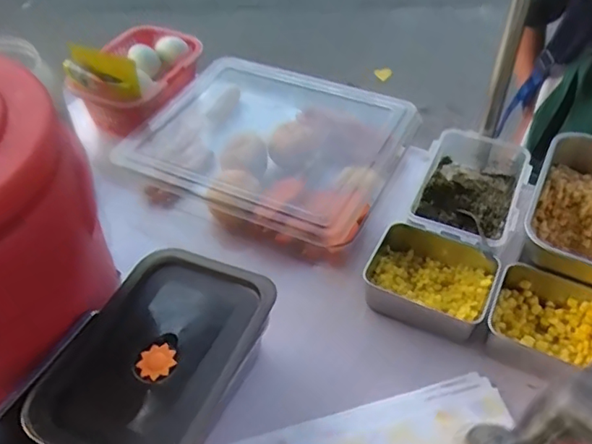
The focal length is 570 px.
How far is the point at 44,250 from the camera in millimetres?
490

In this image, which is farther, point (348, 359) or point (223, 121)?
point (223, 121)

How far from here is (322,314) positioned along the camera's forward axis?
2.128 ft

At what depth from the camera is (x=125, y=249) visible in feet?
2.781

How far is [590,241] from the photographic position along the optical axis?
714 mm

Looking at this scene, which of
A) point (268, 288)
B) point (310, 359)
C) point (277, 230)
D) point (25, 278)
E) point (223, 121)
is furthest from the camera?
point (223, 121)

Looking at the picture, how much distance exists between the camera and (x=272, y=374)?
0.609m

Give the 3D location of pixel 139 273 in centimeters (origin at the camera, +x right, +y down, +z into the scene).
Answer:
(-16.7, 5.5, 60.7)

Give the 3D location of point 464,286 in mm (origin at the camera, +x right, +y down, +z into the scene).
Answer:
(198, 76, 667)

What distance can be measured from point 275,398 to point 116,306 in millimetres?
191

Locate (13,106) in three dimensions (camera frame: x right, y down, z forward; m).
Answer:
(-0.257, -0.105, 0.520)

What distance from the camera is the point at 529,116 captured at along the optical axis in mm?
1012

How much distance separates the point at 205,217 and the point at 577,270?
1.486 ft

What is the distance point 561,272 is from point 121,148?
0.565 metres

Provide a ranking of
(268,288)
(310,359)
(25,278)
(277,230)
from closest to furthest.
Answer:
(25,278), (268,288), (310,359), (277,230)

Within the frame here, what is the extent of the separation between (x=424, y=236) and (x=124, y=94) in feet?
1.555

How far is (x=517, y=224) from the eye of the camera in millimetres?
661

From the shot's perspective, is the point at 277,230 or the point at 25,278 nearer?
the point at 25,278

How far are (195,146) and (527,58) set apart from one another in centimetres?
60.5

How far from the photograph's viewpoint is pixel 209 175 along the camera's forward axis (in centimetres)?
80.9

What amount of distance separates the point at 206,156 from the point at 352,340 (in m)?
0.359

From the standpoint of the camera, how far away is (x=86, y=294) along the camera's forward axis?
0.566m

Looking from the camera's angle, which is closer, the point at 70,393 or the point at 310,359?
the point at 70,393
